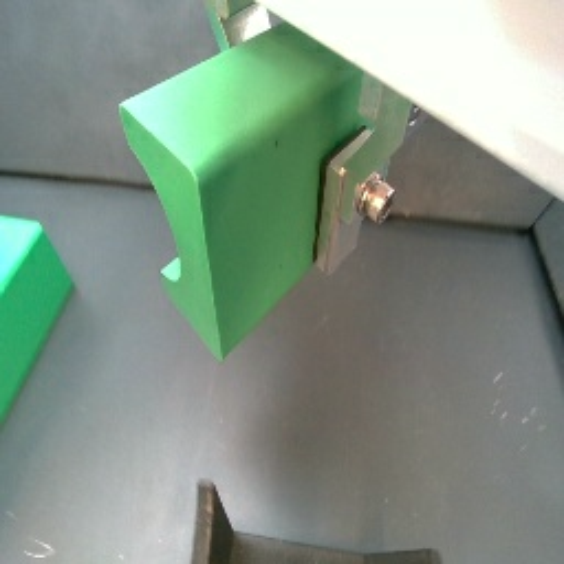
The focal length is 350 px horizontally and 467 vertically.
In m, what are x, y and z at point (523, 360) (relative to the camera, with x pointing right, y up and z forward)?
(0.175, -0.040, 0.242)

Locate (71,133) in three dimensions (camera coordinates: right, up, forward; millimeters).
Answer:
(-199, 111, 334)

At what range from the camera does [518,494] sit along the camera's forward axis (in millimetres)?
200

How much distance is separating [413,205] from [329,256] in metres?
0.197

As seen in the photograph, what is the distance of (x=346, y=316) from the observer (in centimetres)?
26.3

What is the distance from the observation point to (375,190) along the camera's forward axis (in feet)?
0.398

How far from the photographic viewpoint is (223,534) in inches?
6.26

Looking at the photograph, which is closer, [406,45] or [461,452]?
[406,45]

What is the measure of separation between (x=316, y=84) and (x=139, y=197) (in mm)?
274

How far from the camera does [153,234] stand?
0.309m

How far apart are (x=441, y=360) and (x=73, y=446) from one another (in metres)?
0.251

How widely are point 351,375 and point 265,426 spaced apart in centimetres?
6.5

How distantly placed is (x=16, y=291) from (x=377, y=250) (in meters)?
0.270

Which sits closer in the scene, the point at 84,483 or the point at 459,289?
the point at 84,483

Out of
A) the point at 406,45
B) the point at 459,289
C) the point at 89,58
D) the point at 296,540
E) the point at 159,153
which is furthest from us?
the point at 89,58

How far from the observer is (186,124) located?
90mm

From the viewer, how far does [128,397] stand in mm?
234

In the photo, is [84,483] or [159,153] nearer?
[159,153]

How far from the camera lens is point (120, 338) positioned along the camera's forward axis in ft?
0.843

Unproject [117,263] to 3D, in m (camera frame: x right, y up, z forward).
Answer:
(-0.134, 0.014, 0.293)

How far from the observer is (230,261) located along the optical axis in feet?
0.342

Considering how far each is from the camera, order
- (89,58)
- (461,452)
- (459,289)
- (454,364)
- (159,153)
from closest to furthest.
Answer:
(159,153) < (461,452) < (454,364) < (459,289) < (89,58)

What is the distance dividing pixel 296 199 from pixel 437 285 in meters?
0.202
